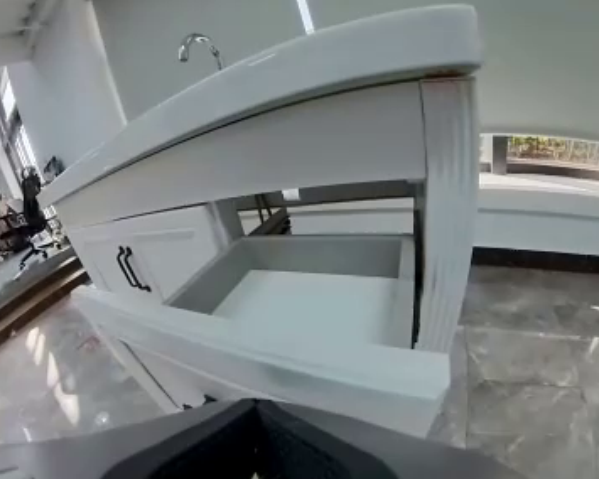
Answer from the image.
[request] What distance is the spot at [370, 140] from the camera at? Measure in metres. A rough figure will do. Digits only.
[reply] 0.26
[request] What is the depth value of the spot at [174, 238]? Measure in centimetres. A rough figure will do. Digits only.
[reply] 44
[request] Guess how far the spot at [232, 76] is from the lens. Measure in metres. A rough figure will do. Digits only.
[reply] 0.24
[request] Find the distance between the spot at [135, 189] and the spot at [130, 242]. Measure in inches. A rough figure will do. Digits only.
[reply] 6
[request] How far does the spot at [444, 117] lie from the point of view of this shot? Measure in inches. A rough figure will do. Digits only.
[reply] 9
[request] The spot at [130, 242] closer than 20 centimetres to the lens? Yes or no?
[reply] no
